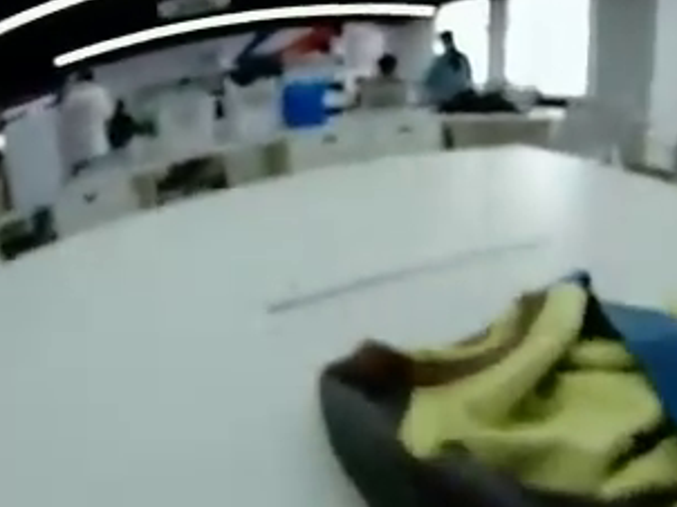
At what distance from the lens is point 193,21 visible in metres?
5.846

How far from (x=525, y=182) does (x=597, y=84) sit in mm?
4135

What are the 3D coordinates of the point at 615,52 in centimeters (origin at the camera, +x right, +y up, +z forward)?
(233.6, 202.4, 363.6)

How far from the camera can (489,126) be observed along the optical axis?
2.855m

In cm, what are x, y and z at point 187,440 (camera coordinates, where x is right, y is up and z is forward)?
(-8.8, -9.3, 23.6)

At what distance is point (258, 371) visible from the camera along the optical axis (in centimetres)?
29.1

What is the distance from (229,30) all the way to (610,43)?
486.7cm

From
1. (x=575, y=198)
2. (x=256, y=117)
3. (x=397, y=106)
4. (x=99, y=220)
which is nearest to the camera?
(x=575, y=198)

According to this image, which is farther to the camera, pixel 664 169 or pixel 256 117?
pixel 664 169

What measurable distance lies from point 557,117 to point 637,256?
223.1 centimetres

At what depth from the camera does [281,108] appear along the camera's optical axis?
2.348 meters

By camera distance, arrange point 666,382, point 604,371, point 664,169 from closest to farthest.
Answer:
point 666,382, point 604,371, point 664,169

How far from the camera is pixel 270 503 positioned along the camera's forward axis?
186 millimetres

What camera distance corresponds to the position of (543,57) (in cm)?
495.2

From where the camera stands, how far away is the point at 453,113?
264.0cm

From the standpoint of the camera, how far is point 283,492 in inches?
7.54

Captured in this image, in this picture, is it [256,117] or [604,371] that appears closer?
[604,371]

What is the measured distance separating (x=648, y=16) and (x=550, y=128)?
207.8cm

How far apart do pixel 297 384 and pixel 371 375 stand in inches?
2.23

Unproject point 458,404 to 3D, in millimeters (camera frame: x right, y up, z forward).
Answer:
(52, -67, 199)

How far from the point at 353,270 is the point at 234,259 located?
0.504ft

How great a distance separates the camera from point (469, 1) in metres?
5.798

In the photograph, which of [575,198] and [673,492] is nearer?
[673,492]
